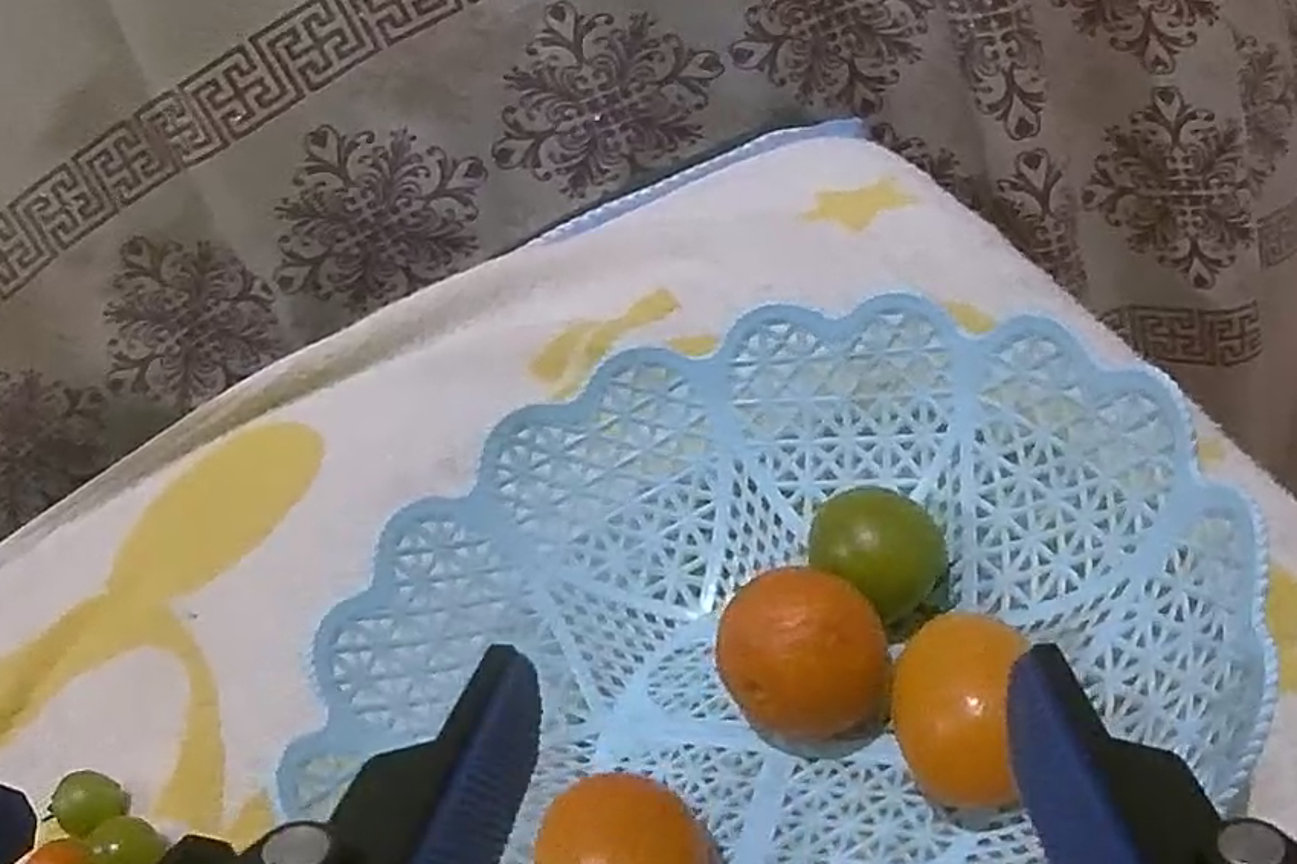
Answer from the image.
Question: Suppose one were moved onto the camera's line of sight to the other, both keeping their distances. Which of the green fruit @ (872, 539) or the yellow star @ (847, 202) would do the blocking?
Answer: the green fruit

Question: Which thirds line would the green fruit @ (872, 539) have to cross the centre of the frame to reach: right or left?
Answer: left

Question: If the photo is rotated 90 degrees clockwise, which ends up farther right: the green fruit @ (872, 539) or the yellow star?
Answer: the yellow star

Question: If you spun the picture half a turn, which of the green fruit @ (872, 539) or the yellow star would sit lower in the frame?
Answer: the yellow star

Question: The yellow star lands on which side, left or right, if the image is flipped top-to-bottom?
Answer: right

